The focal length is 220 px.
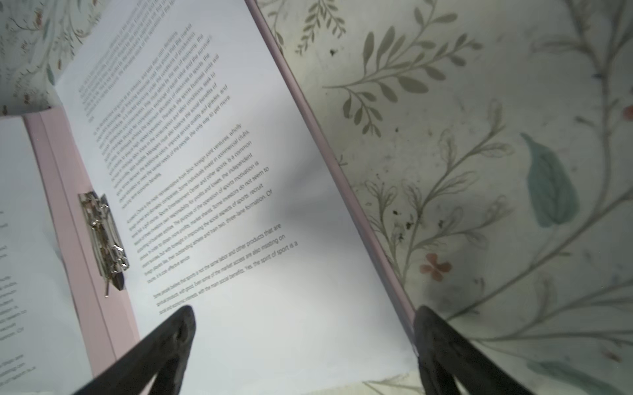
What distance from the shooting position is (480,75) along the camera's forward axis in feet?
0.302

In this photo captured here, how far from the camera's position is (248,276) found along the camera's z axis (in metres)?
0.147

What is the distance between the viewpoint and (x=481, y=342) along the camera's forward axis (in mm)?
96

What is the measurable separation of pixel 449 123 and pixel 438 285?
0.069 m

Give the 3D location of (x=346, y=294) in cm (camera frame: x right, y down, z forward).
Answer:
(2.3, 5.2, 12.0)

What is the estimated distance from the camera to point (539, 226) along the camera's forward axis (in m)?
0.087

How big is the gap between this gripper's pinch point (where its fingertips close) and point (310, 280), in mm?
35

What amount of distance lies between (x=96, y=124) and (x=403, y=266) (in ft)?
0.935

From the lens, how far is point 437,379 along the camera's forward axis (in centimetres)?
8.1

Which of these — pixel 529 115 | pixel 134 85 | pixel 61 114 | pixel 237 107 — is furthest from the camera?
pixel 61 114

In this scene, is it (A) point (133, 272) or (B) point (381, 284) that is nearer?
(B) point (381, 284)

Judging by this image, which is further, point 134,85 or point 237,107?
point 134,85

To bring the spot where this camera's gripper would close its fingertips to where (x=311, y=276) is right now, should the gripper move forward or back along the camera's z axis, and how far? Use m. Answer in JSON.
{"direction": "forward", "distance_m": 0.034}

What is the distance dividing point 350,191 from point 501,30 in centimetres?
8.6

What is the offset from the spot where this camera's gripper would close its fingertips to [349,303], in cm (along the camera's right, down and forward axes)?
(2.5, 0.6, 2.5)

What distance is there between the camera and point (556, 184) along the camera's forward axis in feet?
0.277

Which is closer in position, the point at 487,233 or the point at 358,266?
the point at 487,233

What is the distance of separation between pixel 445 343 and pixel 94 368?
0.963ft

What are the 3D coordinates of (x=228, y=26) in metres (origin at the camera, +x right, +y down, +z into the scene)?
(-0.049, -0.100, 0.143)

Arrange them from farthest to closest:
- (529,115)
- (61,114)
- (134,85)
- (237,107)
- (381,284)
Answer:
(61,114)
(134,85)
(237,107)
(381,284)
(529,115)

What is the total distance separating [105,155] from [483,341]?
0.304 m

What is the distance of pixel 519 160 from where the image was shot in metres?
0.088

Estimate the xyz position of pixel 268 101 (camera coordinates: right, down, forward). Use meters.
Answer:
(-0.022, -0.051, 0.134)

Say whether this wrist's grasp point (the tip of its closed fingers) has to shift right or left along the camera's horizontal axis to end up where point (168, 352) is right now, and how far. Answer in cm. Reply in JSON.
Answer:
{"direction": "left", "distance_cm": 4.5}

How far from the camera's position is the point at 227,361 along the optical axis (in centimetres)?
15.8

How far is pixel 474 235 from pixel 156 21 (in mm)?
246

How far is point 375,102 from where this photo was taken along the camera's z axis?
10.9 cm
